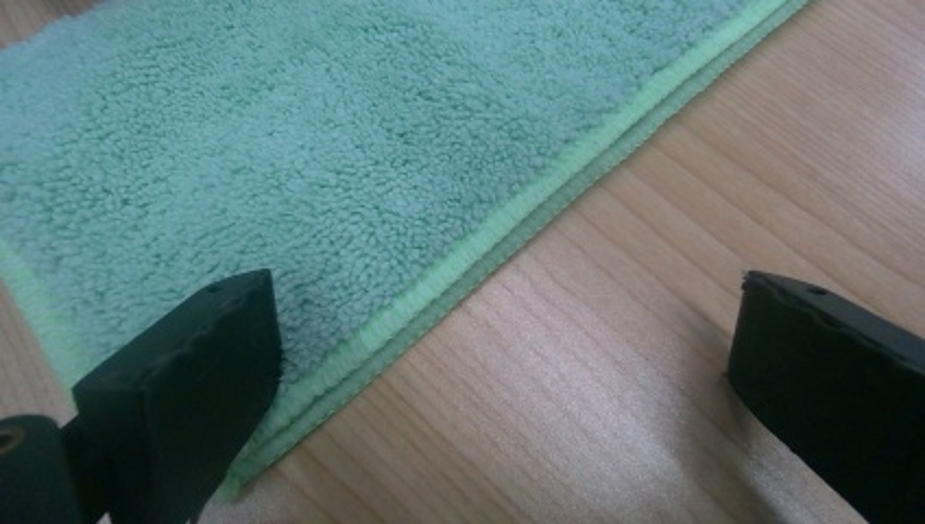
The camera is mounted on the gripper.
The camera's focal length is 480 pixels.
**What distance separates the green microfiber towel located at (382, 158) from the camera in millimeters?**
115 millimetres

